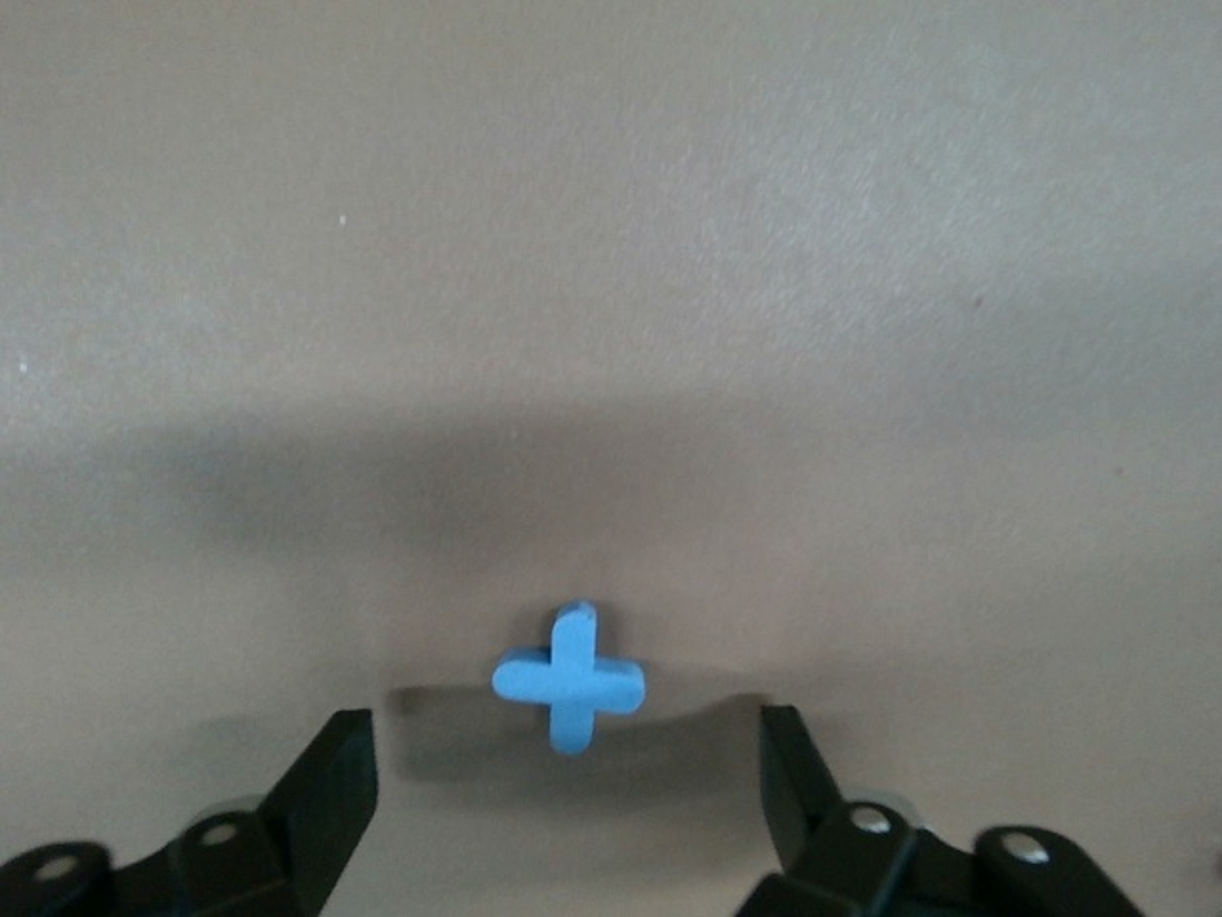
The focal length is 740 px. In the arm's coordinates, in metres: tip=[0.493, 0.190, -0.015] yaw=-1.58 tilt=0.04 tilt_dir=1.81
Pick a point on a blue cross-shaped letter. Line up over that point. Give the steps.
Blue cross-shaped letter: at (566, 677)
Spot straight below the gripper: (566, 730)
Gap right in the image ≈ 0.002 m
Gap up in the image ≈ 0.019 m
Image right, in the arm's axes = (cos(yaw), sin(yaw)) = (cos(-1.58), sin(-1.58)) = (-0.009, -1.000)
Image up, in the arm's axes = (-sin(yaw), cos(yaw)) = (1.000, -0.009)
Move = gap right * image right + gap up * image up = 0.002 * (-0.009, -1.000) + 0.019 * (1.000, -0.009) = (0.019, -0.002) m
New position = tip + move = (0.493, 0.190) + (0.019, -0.002) = (0.512, 0.188) m
Length of the move = sqrt(0.019^2 + (-0.002)^2) = 0.019 m
Already lined up (within 0.02 m)? 0.019 < 0.02, so yes
